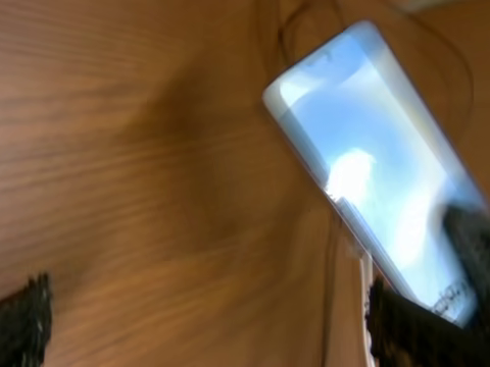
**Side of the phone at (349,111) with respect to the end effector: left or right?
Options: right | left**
right

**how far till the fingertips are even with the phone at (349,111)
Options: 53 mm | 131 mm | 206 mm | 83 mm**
83 mm

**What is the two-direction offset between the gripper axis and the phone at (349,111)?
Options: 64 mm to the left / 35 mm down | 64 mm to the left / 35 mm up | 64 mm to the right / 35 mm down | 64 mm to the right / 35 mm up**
64 mm to the right / 35 mm up

